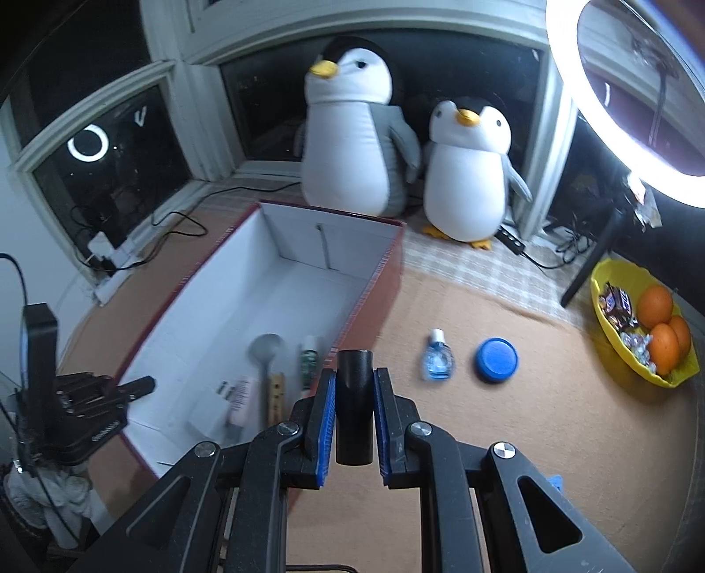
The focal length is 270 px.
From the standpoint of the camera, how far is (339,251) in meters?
0.334

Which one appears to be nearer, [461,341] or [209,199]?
[461,341]

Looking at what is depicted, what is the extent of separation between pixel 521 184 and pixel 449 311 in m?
0.207

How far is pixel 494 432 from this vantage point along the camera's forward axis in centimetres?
22.7

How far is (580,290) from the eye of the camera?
313 mm

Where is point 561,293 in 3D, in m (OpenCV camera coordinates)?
(0.305, -0.019, 0.314)

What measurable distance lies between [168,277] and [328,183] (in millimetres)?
323

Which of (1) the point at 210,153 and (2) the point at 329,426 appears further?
(1) the point at 210,153

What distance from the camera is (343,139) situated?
1.045ft

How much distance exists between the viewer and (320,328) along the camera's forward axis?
0.318 meters

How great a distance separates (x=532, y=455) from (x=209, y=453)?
0.287 metres

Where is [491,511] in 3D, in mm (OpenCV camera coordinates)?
(37, 56, 51)

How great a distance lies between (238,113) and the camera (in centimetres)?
50.1

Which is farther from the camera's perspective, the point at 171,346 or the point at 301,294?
the point at 301,294

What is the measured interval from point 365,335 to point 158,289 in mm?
389

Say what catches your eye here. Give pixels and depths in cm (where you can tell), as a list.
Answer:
- small clear bottle (438, 356)
- brown cork tabletop (514, 411): 23.6 cm

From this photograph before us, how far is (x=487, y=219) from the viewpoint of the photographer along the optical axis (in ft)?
1.082

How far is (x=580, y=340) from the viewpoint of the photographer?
26.8 cm
